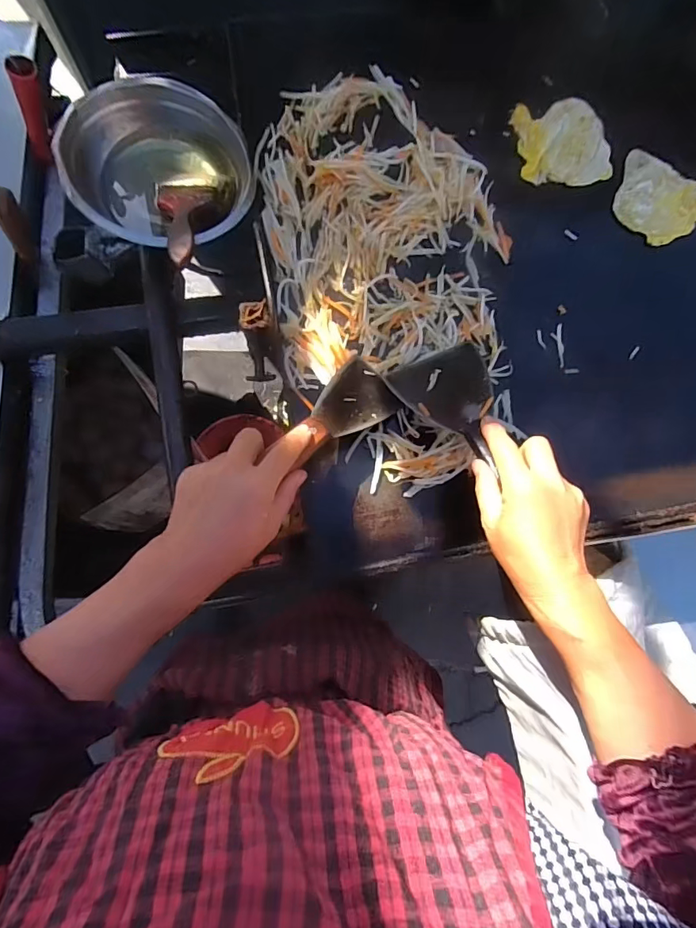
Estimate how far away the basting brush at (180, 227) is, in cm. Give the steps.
Opposite edges: (205, 185), (177, 268)
Real span across the view: about 8.5 cm
Apparent span = sqrt((205 - 177)^2 + (268 - 185)^2) = 88 px
Focal length: about 480 px
Distance = focal length * real span / apparent span = 480 * 8.5 / 88 = 46.4 cm
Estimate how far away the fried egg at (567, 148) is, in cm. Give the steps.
Opposite edges: (516, 146), (610, 146)
Real span across the view: about 10.7 cm
Apparent span = 610 - 516 = 94 px
Distance = focal length * real span / apparent span = 480 * 10.7 / 94 = 54.6 cm
